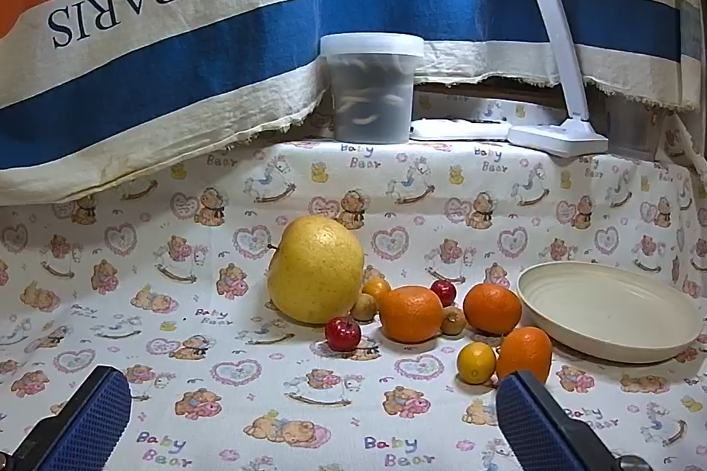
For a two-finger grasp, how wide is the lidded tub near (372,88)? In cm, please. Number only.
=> 8.3
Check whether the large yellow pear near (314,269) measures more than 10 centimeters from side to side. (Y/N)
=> N
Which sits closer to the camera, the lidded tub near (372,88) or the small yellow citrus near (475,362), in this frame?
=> small yellow citrus
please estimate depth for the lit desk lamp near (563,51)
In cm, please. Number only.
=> 39.2
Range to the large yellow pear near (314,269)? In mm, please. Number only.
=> 330
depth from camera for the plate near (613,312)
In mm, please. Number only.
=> 344
